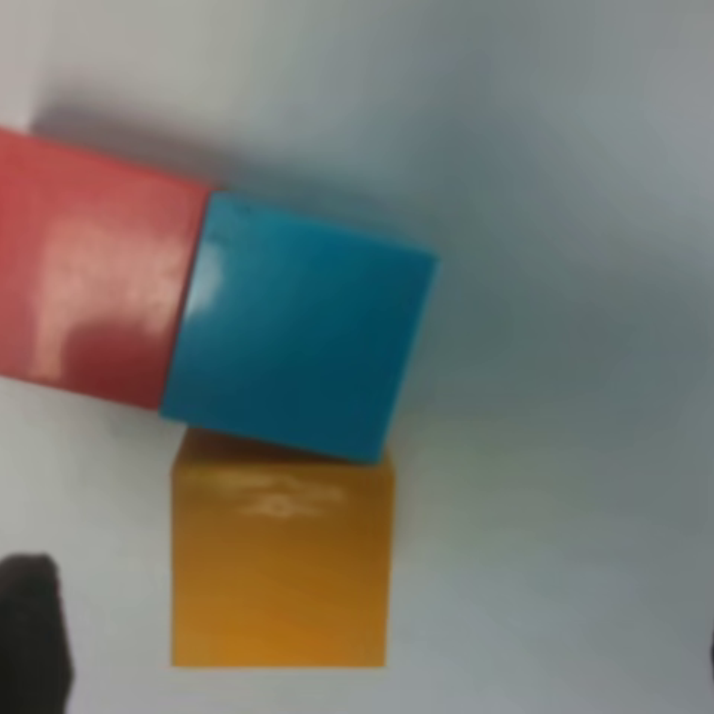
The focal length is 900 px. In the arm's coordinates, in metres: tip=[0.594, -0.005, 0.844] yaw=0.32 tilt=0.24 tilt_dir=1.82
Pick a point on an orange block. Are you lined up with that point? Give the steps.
Orange block: at (280, 528)
Going straight down, the gripper lands at: (353, 488)
Offset right in the picture ~ -0.013 m
Offset up in the picture ~ -0.007 m
Picture right, in the arm's axes = (cos(yaw), sin(yaw)) = (cos(0.32), sin(0.32)) = (0.949, 0.315)
Picture up, in the arm's axes = (-sin(yaw), cos(yaw)) = (-0.315, 0.949)
Move = offset right * picture right + offset up * picture up = -0.013 * (0.949, 0.315) + (-0.007) * (-0.315, 0.949) = (-0.010, -0.011) m
Target = tip + move = (0.594, -0.005) + (-0.010, -0.011) = (0.584, -0.016) m
Distance to move = sqrt((-0.010)**2 + (-0.011)**2) = 0.015 m
Lined up (within 0.02 m)? 0.015 < 0.02, so yes
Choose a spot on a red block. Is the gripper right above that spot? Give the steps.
Red block: at (69, 246)
Going straight down, the gripper lands at: (353, 488)
Offset right in the picture ~ -0.047 m
Offset up in the picture ~ 0.043 m
Picture right, in the arm's axes = (cos(yaw), sin(yaw)) = (cos(0.32), sin(0.32)) = (0.949, 0.315)
Picture up, in the arm's axes = (-sin(yaw), cos(yaw)) = (-0.315, 0.949)
Move = offset right * picture right + offset up * picture up = -0.047 * (0.949, 0.315) + 0.043 * (-0.315, 0.949) = (-0.058, 0.026) m
Target = tip + move = (0.594, -0.005) + (-0.058, 0.026) = (0.536, 0.021) m
Distance to move = sqrt((-0.058)**2 + 0.026**2) = 0.064 m
Lined up (within 0.02 m)? 0.064 >= 0.02, so no
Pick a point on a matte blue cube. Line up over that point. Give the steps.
Matte blue cube: at (304, 308)
Going straight down, the gripper lands at: (353, 488)
Offset right in the picture ~ -0.008 m
Offset up in the picture ~ 0.032 m
Picture right, in the arm's axes = (cos(yaw), sin(yaw)) = (cos(0.32), sin(0.32)) = (0.949, 0.315)
Picture up, in the arm's axes = (-sin(yaw), cos(yaw)) = (-0.315, 0.949)
Move = offset right * picture right + offset up * picture up = -0.008 * (0.949, 0.315) + 0.032 * (-0.315, 0.949) = (-0.018, 0.028) m
Target = tip + move = (0.594, -0.005) + (-0.018, 0.028) = (0.576, 0.023) m
Distance to move = sqrt((-0.018)**2 + 0.028**2) = 0.033 m
Lined up already (within 0.02 m)? 0.033 >= 0.02, so no
